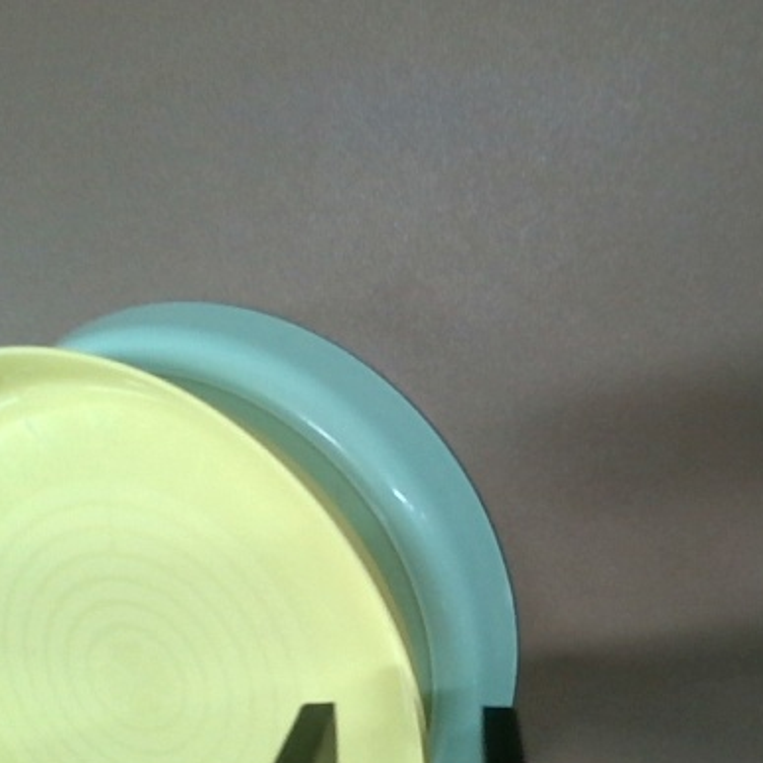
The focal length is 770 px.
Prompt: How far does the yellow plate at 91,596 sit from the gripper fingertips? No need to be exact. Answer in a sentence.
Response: The Euclidean distance from the gripper fingertips to the yellow plate at 91,596 is 11 centimeters.

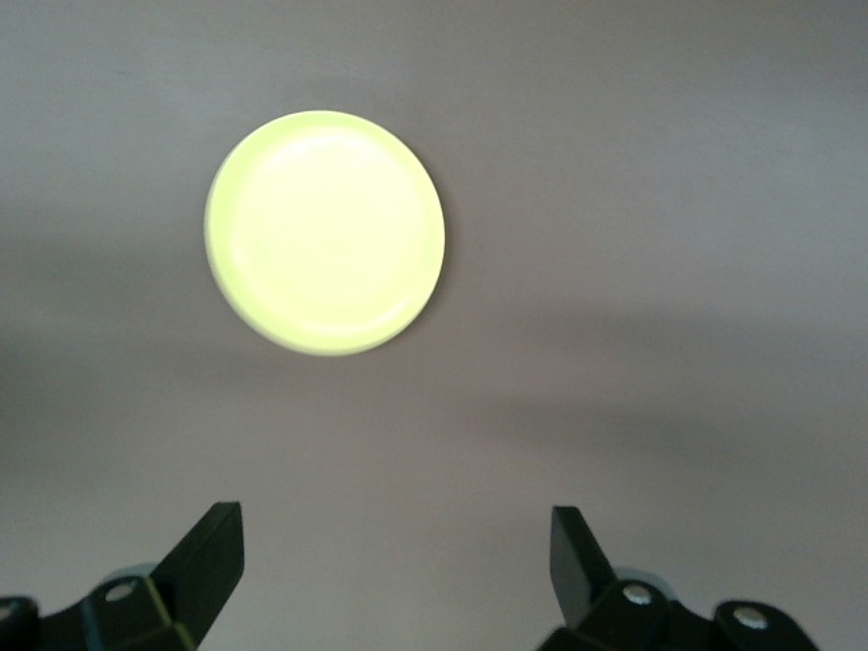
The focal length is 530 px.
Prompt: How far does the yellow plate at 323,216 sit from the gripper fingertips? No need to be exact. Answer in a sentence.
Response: The Euclidean distance from the gripper fingertips to the yellow plate at 323,216 is 30 centimeters.

